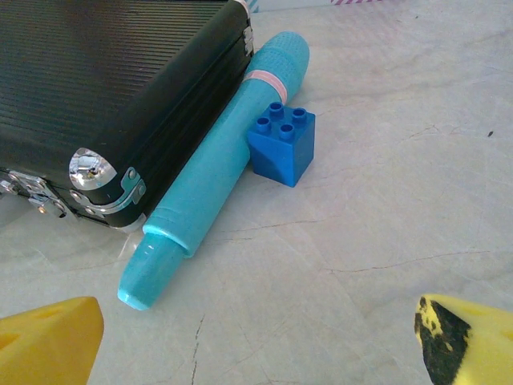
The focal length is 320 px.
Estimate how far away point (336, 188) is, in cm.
20.6
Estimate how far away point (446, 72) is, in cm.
27.1
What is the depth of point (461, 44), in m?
0.296
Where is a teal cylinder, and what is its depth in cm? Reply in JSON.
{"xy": [220, 164], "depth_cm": 18.7}
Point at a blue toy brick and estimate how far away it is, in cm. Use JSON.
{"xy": [280, 143], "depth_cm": 18.6}
